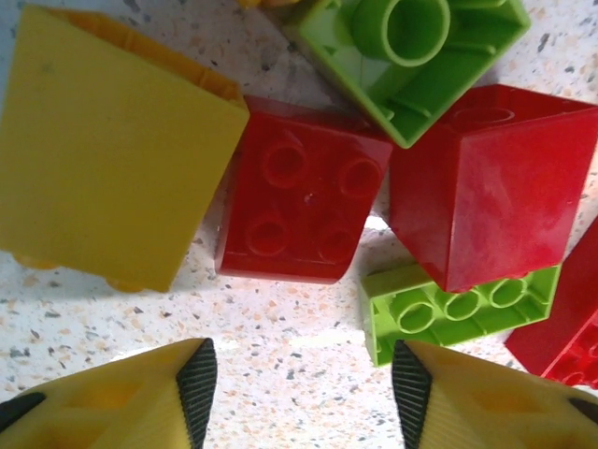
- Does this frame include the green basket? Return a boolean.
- false
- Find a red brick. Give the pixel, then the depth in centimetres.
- (299, 207), 8.0 cm
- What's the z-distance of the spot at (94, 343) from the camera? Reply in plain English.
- Looks like 11.1 cm.
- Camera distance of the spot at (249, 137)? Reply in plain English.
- It's 7.1 cm away.
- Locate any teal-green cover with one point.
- I can't tell, because I don't see any teal-green cover.
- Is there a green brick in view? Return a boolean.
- true
